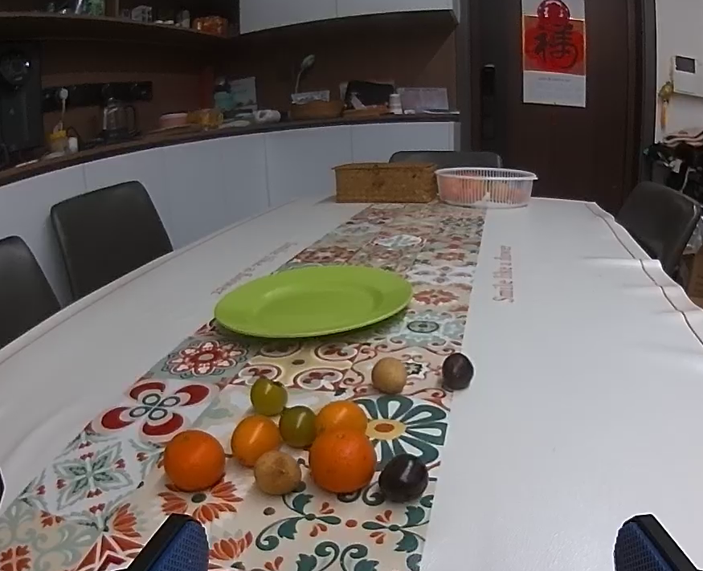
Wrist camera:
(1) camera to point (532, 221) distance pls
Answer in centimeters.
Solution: 101.1
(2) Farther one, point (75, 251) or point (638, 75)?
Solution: point (638, 75)
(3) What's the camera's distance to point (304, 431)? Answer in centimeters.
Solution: 31.7
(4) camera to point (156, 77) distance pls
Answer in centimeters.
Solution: 210.6
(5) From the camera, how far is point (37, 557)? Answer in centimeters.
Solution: 22.7
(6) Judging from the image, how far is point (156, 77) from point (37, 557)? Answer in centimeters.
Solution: 233.6
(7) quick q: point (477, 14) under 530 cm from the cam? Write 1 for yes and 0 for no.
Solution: 1
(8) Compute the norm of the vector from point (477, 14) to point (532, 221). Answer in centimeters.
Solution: 186.4
